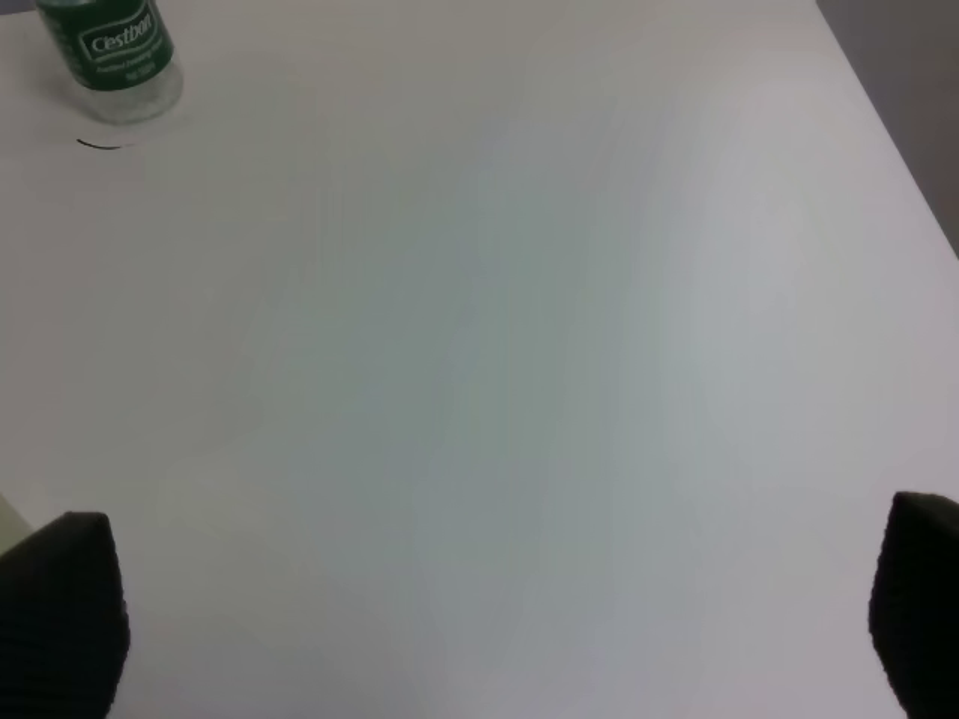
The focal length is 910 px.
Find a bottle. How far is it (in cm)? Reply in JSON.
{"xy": [114, 44], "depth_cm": 45.2}
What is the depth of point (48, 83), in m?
0.50
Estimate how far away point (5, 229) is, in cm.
43.5
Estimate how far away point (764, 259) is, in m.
0.45
